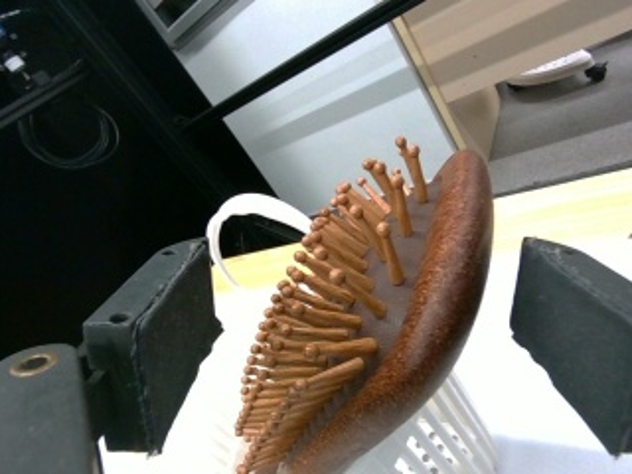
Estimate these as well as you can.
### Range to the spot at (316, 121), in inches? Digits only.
60.1

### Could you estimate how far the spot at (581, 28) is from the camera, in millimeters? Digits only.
1070

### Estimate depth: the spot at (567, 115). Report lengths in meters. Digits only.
1.457

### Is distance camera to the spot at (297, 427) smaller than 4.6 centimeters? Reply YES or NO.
NO

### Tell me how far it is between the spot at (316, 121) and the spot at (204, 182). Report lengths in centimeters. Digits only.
44.9

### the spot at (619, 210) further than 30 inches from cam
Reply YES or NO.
NO

